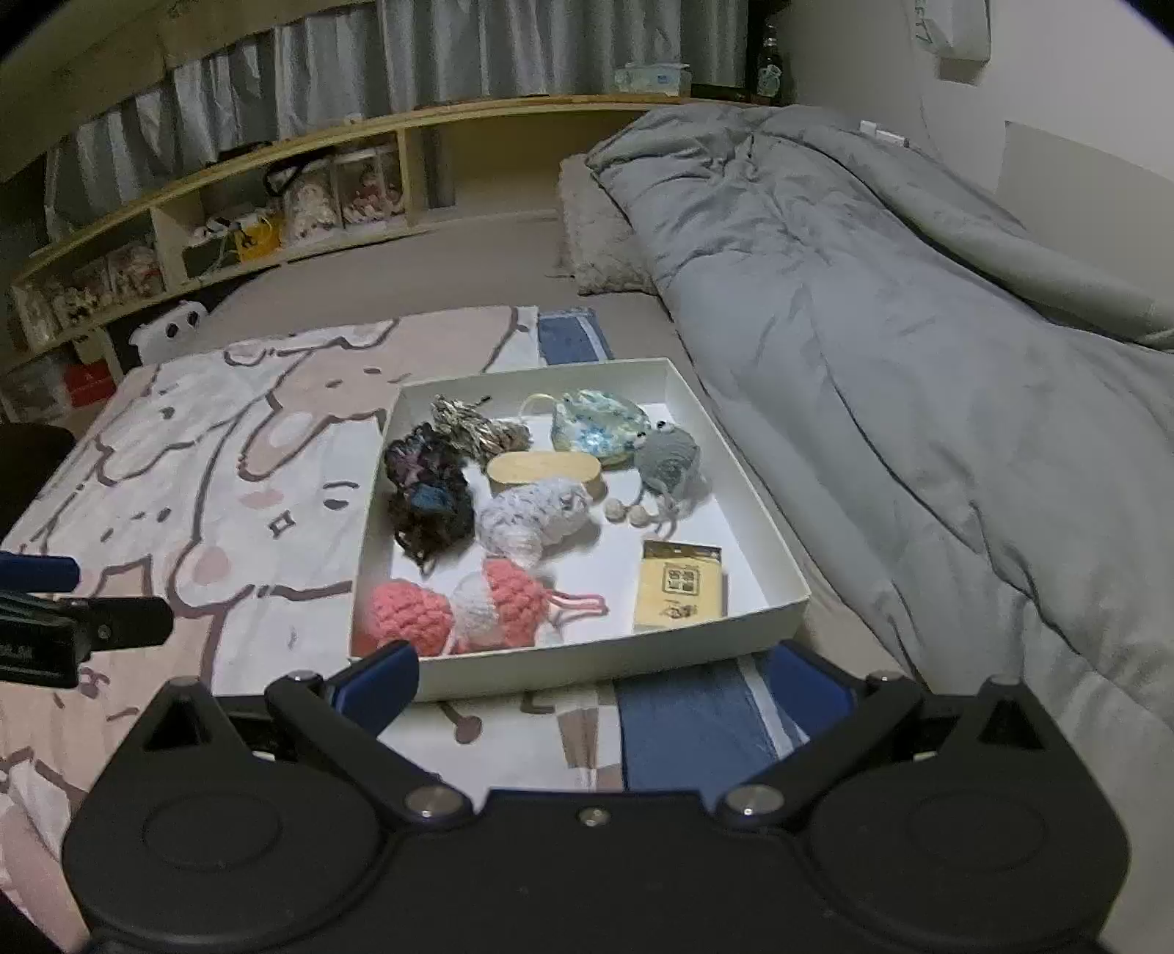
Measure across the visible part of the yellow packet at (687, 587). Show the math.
Physical size ≈ 5.6 cm
Edge pixels: (637, 584), (726, 591)
Size in pixels = √((726 - 637)² + (591 - 584)²) = 89 px
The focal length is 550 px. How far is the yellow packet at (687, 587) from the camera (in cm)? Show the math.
Depth = focal length · physical size / size in pixels = 550 · 5.6 / 89 = 34.6 cm
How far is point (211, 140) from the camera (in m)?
0.994
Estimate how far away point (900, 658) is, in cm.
31.9
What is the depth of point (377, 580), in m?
0.345
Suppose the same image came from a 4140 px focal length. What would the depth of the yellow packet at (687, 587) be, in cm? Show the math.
Depth = focal length · physical size / size in pixels = 4140 · 5.6 / 89 = 260.5 cm
